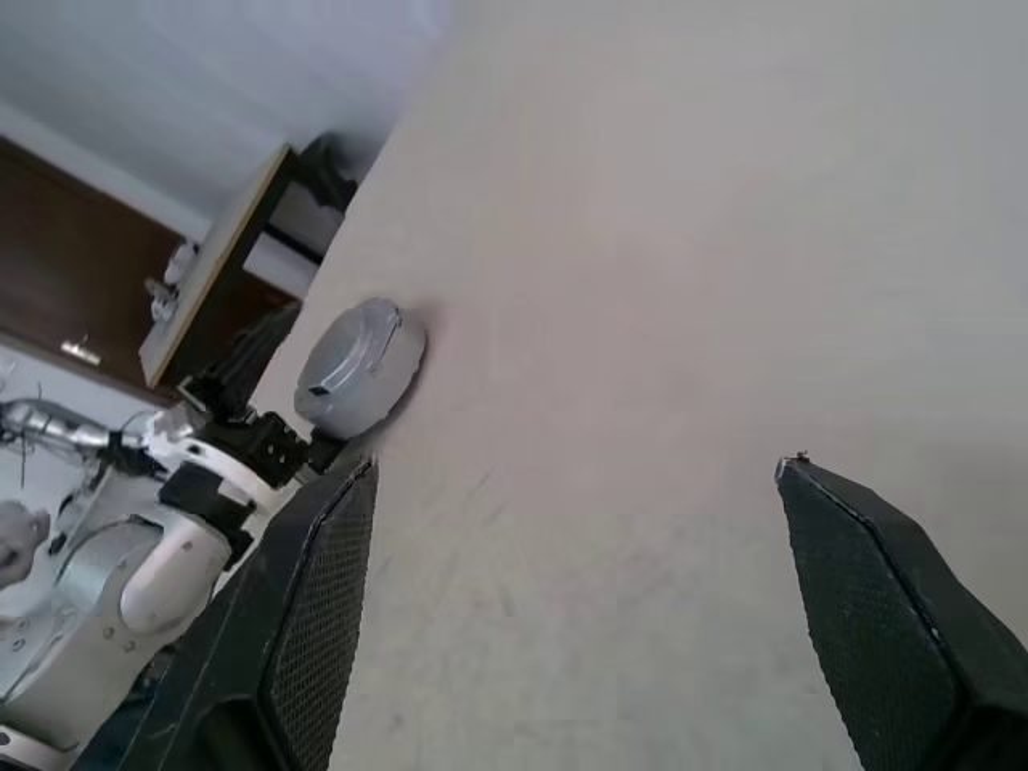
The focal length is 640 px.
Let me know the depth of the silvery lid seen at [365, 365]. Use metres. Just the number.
0.344

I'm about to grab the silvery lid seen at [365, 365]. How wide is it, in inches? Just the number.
3.3

